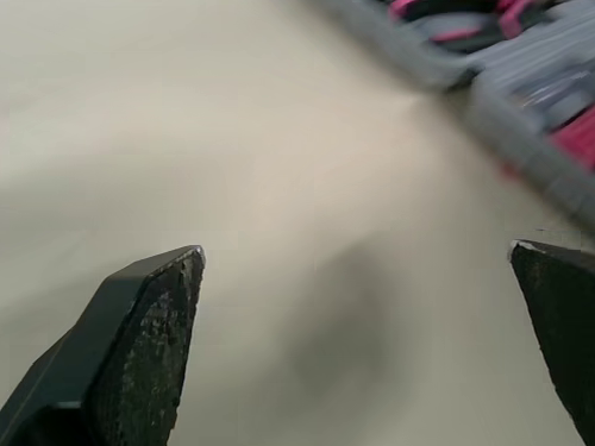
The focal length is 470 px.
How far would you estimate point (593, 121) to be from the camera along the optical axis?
18.4cm

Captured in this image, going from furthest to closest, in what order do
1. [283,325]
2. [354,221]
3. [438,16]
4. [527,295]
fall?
[438,16]
[354,221]
[283,325]
[527,295]

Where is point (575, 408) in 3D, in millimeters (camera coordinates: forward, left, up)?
(77, -47, -32)

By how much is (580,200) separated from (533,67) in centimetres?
6.9

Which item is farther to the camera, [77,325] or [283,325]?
[283,325]

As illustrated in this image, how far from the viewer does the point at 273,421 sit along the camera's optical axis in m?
0.10

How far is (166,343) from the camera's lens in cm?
7.7

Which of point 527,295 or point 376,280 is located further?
point 376,280

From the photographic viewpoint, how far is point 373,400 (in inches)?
4.53

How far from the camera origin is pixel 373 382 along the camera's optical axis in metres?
0.12

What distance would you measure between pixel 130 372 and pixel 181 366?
21 millimetres

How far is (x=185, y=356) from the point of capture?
3.39 inches

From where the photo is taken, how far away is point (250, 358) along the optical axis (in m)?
0.11

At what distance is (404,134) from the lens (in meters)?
0.17

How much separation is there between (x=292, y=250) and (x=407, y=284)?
0.04m

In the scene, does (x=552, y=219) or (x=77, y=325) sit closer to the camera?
(x=77, y=325)

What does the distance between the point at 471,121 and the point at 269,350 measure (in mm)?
129

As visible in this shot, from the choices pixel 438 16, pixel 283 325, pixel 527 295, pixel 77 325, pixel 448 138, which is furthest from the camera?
pixel 438 16

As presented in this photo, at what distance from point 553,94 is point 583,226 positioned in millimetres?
67

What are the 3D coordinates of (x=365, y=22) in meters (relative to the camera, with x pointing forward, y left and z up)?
(0.210, -0.032, 0.092)

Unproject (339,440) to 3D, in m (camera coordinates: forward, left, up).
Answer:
(0.108, -0.010, -0.050)

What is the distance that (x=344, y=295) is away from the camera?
131 mm

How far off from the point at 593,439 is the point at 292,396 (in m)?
0.06
